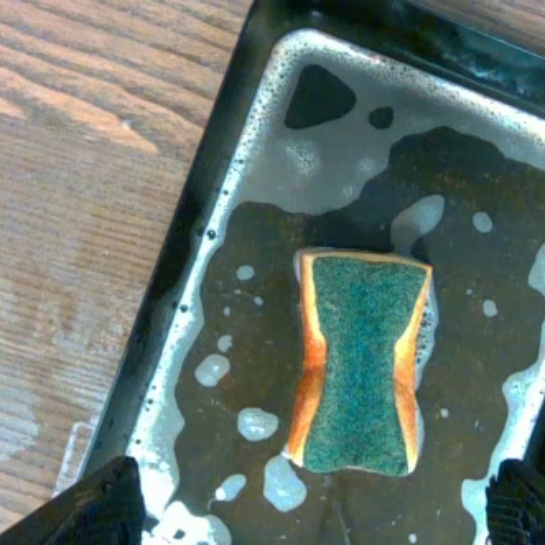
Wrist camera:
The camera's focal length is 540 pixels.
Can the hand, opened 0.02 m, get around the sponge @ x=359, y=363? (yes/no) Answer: no
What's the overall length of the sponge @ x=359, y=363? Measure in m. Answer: approximately 0.09 m
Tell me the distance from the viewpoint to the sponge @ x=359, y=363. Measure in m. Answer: approximately 0.22 m
